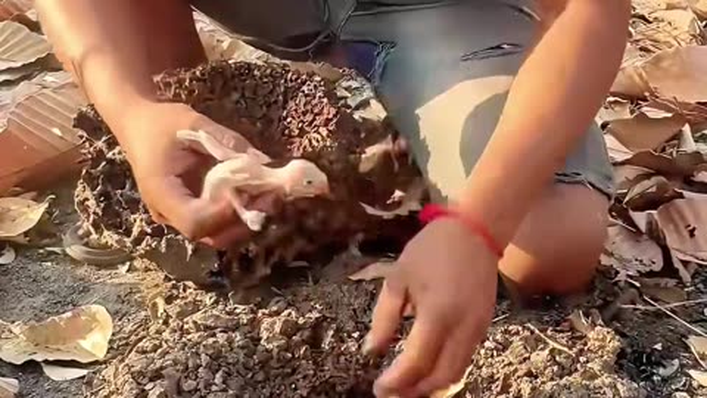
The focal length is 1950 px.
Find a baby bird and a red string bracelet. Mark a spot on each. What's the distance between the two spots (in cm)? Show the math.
Baby bird: at (255, 179), depth ≈ 140.5 cm
Red string bracelet: at (466, 220), depth ≈ 135.7 cm
Gap in the image plane ≈ 15.2 cm
Depth gap = 140.5 − 135.7 = 4.8 cm
Distance = √(gap in the image plane² + depth gap²) = √(15.2² + 4.8²) = 15.9 cm
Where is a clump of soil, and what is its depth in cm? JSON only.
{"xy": [283, 136], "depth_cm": 161.5}
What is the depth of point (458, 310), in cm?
130.1
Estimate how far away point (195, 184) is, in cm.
147.9
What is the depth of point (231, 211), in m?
1.408
